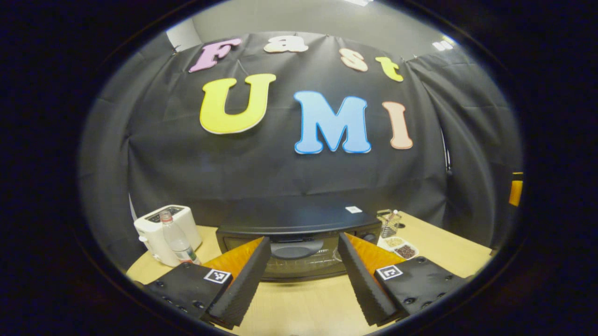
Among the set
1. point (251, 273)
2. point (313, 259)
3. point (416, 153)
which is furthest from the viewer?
point (416, 153)

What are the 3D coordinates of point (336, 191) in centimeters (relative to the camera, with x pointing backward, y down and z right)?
(-63.4, 10.4, 16.2)

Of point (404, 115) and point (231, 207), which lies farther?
point (404, 115)

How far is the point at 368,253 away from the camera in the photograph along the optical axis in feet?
0.314

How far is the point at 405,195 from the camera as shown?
0.676 m

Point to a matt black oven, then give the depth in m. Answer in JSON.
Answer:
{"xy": [299, 219], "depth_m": 0.319}

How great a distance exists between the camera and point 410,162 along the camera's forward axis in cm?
67.3

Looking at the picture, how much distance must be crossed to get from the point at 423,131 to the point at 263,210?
3.499ft

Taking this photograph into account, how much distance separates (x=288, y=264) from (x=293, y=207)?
17.5 centimetres

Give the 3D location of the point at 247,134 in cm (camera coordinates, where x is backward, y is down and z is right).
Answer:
(-56.0, -16.5, -20.8)

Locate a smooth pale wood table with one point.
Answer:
(439, 242)

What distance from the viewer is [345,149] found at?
0.626 m

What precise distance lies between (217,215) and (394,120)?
1.062 m

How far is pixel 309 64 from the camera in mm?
603

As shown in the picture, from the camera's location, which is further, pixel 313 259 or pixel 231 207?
pixel 231 207

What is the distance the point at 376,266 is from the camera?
7.3 centimetres

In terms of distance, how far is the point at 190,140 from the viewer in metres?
0.512

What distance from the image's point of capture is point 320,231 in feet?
0.855

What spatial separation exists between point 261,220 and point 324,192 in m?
0.376
